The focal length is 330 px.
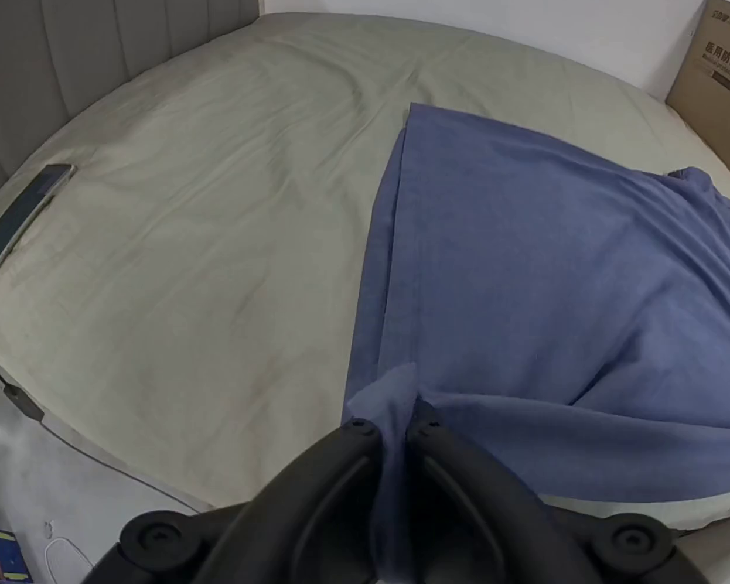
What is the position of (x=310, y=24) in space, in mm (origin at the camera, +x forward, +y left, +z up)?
(686, 165, 699)

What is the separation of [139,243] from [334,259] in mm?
164

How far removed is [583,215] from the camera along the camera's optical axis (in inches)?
9.75

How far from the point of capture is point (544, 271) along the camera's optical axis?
21.2 cm

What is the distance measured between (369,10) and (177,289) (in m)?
1.09

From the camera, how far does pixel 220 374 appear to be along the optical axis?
0.584ft

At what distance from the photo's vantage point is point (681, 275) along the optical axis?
0.663 ft

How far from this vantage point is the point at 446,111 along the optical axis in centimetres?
35.6

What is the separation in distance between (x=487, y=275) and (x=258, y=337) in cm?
15.3

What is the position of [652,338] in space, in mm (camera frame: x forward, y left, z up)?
(166, -191, -36)

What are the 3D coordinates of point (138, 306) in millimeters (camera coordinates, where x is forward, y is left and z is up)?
(198, 157, -13)

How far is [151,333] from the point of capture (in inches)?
7.43

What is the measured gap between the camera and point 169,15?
486 mm

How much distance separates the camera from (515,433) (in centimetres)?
11.8

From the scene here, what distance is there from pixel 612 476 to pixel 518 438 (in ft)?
0.19

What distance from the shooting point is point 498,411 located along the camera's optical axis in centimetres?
11.8

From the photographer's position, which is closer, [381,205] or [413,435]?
[413,435]

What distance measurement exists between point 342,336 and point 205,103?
0.39 m

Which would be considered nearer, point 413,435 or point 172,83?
point 413,435

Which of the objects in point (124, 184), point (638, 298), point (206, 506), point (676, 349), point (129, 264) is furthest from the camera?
point (124, 184)

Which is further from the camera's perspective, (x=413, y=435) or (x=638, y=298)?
(x=638, y=298)

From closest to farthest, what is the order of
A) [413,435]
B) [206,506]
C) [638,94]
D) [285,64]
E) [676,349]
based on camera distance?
[413,435] → [206,506] → [676,349] → [285,64] → [638,94]

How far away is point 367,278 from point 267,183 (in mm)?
136
